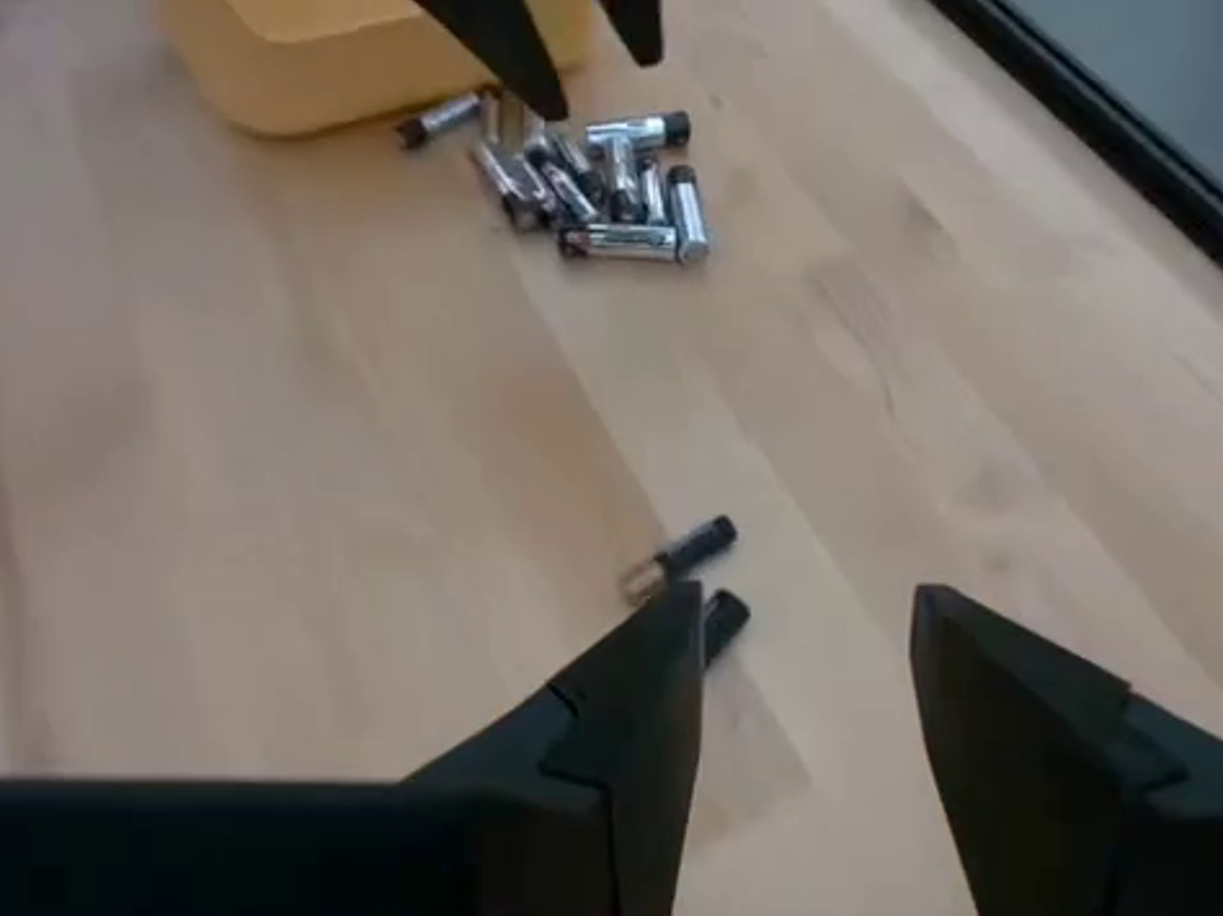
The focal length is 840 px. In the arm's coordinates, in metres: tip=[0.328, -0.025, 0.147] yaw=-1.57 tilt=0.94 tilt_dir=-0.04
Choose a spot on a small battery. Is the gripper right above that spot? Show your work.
Small battery: pixel (659, 130)
Where the gripper would land: (739, 822)
Gap right in the image ~ -0.037 m
Gap up in the image ~ 0.286 m
Image right, in the arm's axes = (cos(yaw), sin(yaw)) = (cos(-1.57), sin(-1.57)) = (0.001, -1.000)
Image up, in the arm's axes = (-sin(yaw), cos(yaw)) = (1.000, 0.001)
Move = gap right * image right + gap up * image up = -0.037 * (0.001, -1.000) + 0.286 * (1.000, 0.001) = (0.286, 0.037) m
New position = tip + move = (0.328, -0.025) + (0.286, 0.037) = (0.614, 0.012) m
Distance to move = sqrt(0.286**2 + 0.037**2) = 0.288 m
Lined up (within 0.02 m)? 0.288 >= 0.02, so no
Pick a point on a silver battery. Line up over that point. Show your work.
Silver battery: pixel (602, 241)
Where the gripper would land: (739, 822)
Gap right in the image ~ -0.056 m
Gap up in the image ~ 0.216 m
Image right, in the arm's axes = (cos(yaw), sin(yaw)) = (cos(-1.57), sin(-1.57)) = (0.001, -1.000)
Image up, in the arm's axes = (-sin(yaw), cos(yaw)) = (1.000, 0.001)
Move = gap right * image right + gap up * image up = -0.056 * (0.001, -1.000) + 0.216 * (1.000, 0.001) = (0.216, 0.056) m
New position = tip + move = (0.328, -0.025) + (0.216, 0.056) = (0.544, 0.031) m
Distance to move = sqrt(0.216**2 + 0.056**2) = 0.223 m
Lined up already (within 0.02 m)? 0.223 >= 0.02, so no
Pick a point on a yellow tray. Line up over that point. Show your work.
Yellow tray: pixel (308, 63)
Where the gripper would land: (739, 822)
Gap right in the image ~ -0.173 m
Gap up in the image ~ 0.266 m
Image right, in the arm's axes = (cos(yaw), sin(yaw)) = (cos(-1.57), sin(-1.57)) = (0.001, -1.000)
Image up, in the arm's axes = (-sin(yaw), cos(yaw)) = (1.000, 0.001)
Move = gap right * image right + gap up * image up = -0.173 * (0.001, -1.000) + 0.266 * (1.000, 0.001) = (0.266, 0.173) m
New position = tip + move = (0.328, -0.025) + (0.266, 0.173) = (0.594, 0.148) m
Distance to move = sqrt(0.266**2 + 0.173**2) = 0.317 m
Lined up already (within 0.02 m)? 0.317 >= 0.02, so no
